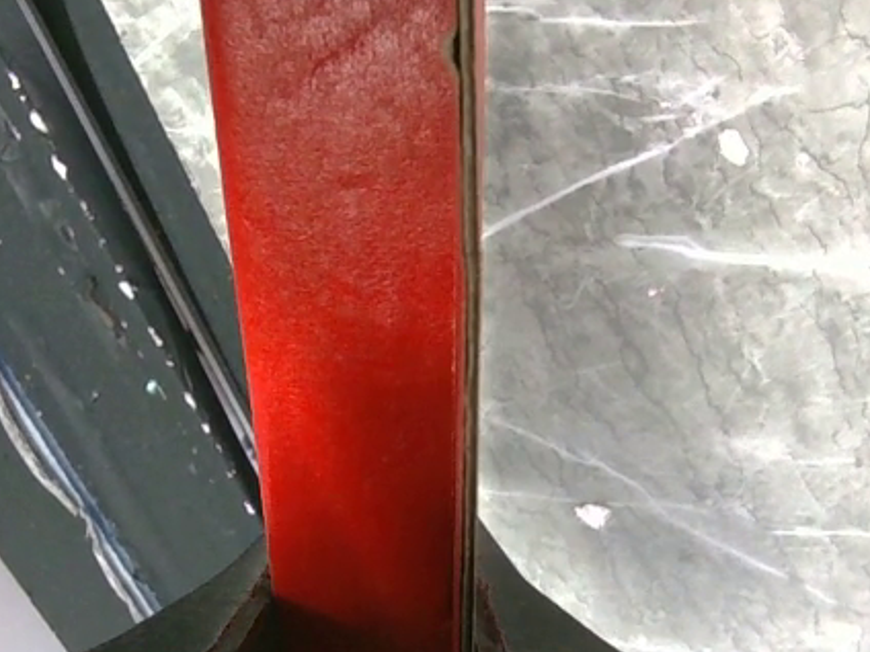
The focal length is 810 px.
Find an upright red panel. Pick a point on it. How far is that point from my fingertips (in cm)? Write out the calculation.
Where the fingertips would meet: at (380, 528), depth ≈ 14.9 cm
Upright red panel: at (353, 290), depth ≈ 8.6 cm
Ahead = object depth - fingertip depth = 8.6 - 14.9 = -6.3 cm
Right of the fingertips ≈ -0.1 cm
Down from the fingertips ≈ -3.3 cm
Total distance = √(ahead² + right² + down²) = √((-6.3)² + (-0.1)² + (-3.3)²) = 7.1 cm
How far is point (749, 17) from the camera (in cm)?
17.1
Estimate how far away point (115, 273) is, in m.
0.24
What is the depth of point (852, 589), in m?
0.23
